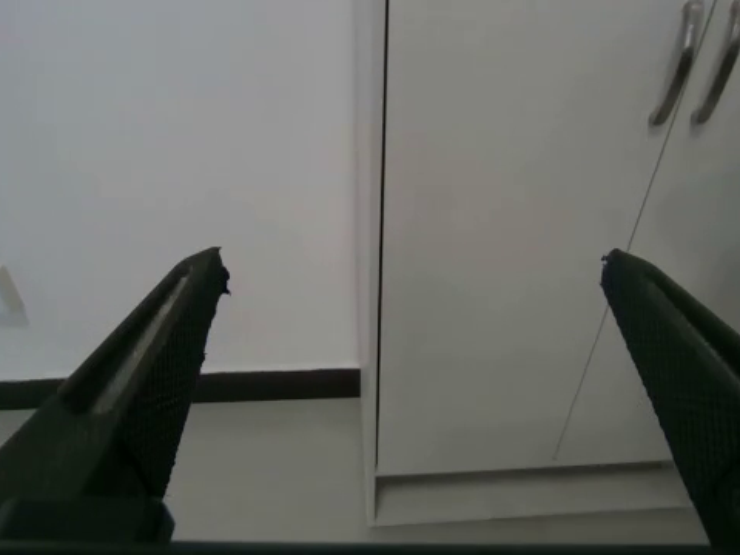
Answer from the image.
**Question:** Give me the range from the camera to the surface at 239,210. [inches]
**Answer:** 24.7

**Question:** Compared with the surface at 492,258, is the surface at 227,39 farther from the camera?
**Answer:** yep

**Question:** Need to know if the surface at 454,309 is further from the camera than the surface at 463,430.
**Answer:** nope

**Question:** Estimate how far from the lens the surface at 270,491 is. [inches]
**Answer:** 26.8

